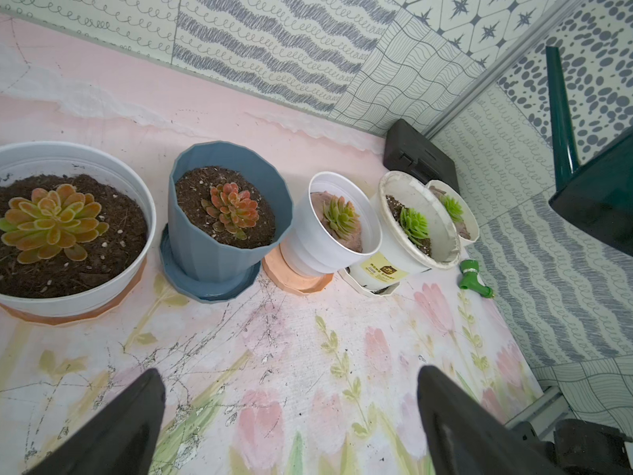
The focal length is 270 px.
Measured from the camera, the closer of point (36, 238) and the black box at (419, 156) is point (36, 238).
Measured from the camera, the closer of point (427, 52) and point (266, 237) is point (266, 237).
Measured from the camera, the closer of point (217, 145) and point (271, 75) is point (217, 145).
Measured from the camera, the closer of point (443, 455) and point (148, 71) is point (443, 455).
The distance from point (36, 238) to point (271, 75) is 56.2 cm.
